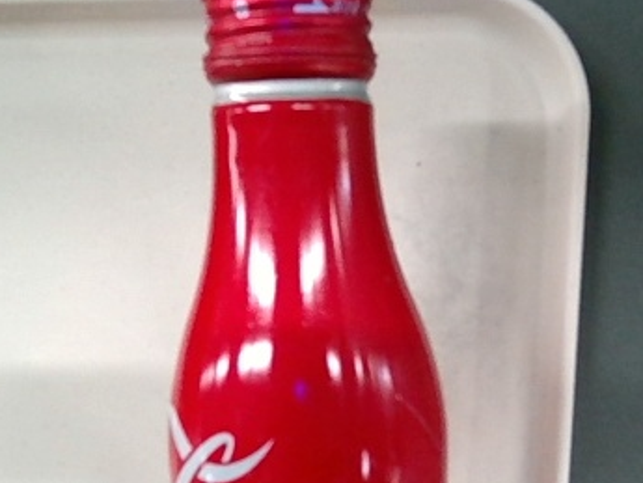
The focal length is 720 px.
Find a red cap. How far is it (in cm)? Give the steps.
Position in the image: (287, 2)
Opposite edges: (208, 21), (368, 17)
Span in pixels = √((368 - 208)² + (21 - 17)²) = 160 px
True span ≈ 2.3 cm
Distance = focal length · true span / span in pixels = 720 · 2.3 / 160 = 10.3 cm
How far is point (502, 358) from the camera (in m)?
0.192
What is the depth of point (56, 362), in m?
0.213
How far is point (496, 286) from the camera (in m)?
0.192
